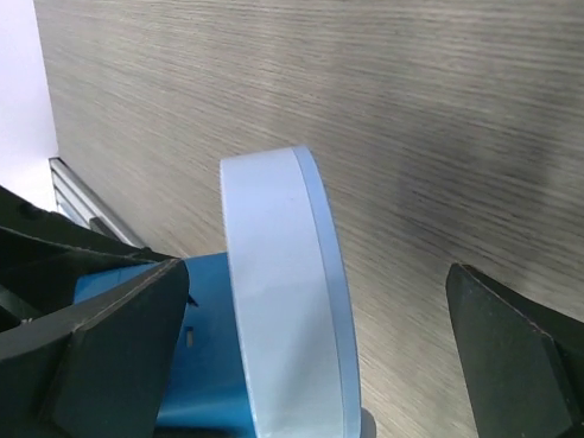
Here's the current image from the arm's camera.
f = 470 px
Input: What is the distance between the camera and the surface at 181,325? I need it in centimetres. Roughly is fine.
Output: 15 centimetres from the camera.
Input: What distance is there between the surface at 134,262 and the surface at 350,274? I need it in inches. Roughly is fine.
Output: approx 4 inches
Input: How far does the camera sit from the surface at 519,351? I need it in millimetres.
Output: Maybe 92 millimetres.
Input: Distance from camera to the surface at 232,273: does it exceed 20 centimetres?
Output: Nope
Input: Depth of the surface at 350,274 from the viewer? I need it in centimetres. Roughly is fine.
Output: Looks like 23 centimetres.
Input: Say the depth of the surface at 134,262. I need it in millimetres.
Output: Roughly 179 millimetres.
